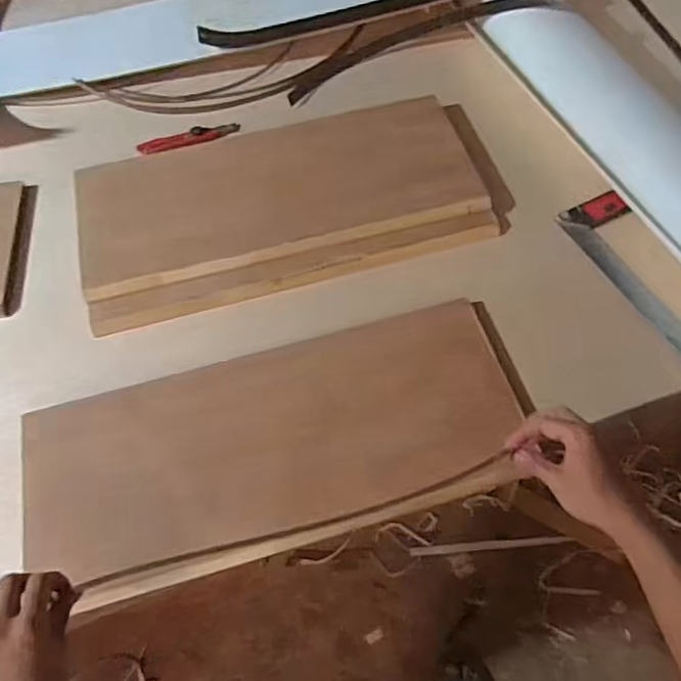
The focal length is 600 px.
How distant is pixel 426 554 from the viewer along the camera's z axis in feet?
4.659

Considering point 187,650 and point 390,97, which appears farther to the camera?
point 187,650

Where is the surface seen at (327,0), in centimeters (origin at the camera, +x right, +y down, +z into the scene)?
(-2.3, -61.1, 107.4)

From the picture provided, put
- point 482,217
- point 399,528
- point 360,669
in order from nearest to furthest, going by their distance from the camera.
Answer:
point 482,217
point 360,669
point 399,528

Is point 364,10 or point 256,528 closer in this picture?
point 256,528

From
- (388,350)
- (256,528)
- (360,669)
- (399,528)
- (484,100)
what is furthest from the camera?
(399,528)

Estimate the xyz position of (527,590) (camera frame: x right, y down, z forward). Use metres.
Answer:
(0.423, 0.566, 1.354)

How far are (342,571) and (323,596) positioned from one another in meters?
0.070

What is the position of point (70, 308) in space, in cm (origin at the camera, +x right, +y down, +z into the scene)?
(-39.1, -4.7, 86.5)

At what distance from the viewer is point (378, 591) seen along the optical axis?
1.398 meters

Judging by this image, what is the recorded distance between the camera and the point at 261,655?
1347mm

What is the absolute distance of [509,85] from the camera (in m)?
1.009

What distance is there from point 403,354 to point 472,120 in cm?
50.1

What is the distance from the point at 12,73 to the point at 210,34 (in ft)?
1.161

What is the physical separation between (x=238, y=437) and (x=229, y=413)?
0.030 meters

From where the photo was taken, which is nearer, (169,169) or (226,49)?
(169,169)

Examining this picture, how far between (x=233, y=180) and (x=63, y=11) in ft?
2.128

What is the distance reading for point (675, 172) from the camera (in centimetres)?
86.4

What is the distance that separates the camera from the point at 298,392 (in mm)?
743

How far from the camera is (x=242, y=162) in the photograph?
97.2 cm

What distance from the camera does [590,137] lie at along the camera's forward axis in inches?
37.62

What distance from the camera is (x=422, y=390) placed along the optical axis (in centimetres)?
75.3

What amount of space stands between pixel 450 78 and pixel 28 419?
86.8cm
